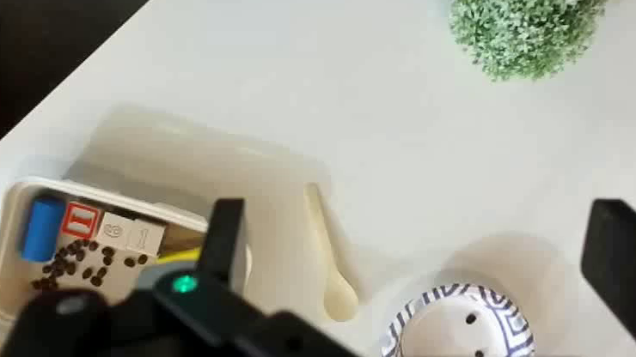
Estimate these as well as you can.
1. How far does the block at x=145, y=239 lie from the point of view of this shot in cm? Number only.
60.9
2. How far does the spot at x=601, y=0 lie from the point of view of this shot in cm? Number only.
51.6
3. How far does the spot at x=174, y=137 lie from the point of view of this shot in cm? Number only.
62.6
